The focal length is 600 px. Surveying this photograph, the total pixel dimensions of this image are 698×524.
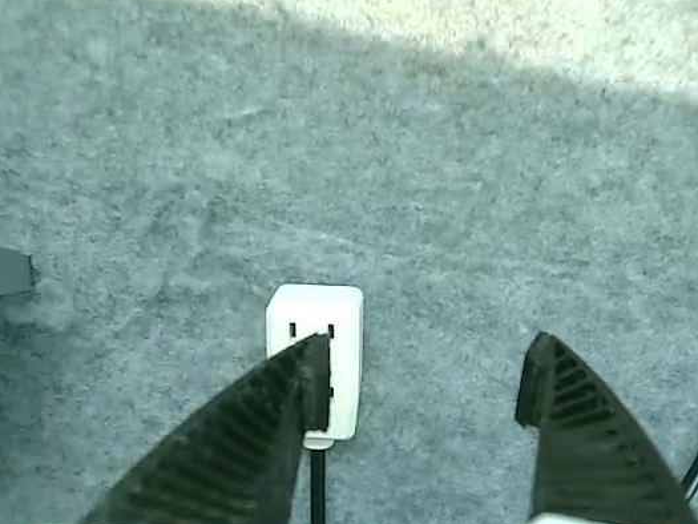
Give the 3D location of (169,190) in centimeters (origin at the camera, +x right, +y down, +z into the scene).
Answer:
(-6.0, -2.4, 20.5)

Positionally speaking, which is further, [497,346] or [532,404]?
[497,346]

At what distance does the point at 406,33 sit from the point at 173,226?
0.330 feet

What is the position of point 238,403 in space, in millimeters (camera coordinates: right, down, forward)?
(-19, 25, 106)

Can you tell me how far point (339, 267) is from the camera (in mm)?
207

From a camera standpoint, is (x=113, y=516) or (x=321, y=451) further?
(x=321, y=451)

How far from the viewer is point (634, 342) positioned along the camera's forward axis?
20.6 cm

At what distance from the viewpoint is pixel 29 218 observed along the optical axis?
8.29 inches

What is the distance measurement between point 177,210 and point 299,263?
0.04 metres

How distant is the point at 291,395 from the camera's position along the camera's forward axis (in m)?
0.11

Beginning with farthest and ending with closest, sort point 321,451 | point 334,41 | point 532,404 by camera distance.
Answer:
1. point 321,451
2. point 334,41
3. point 532,404

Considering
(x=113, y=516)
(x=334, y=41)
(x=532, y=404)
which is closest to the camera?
(x=113, y=516)

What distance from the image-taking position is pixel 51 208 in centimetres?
20.9

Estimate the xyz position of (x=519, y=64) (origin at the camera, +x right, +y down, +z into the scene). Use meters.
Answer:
(0.055, -0.064, 0.190)

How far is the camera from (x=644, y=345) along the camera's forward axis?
0.21 metres

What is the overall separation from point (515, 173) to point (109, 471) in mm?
182

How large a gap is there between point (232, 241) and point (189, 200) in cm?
2.0

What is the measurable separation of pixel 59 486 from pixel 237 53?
171 millimetres

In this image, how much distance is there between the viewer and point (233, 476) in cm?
9.1

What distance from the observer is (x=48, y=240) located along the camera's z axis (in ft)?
0.69

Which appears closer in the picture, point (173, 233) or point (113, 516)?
point (113, 516)

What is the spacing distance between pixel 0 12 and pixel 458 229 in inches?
6.49

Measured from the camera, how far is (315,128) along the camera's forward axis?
0.649ft
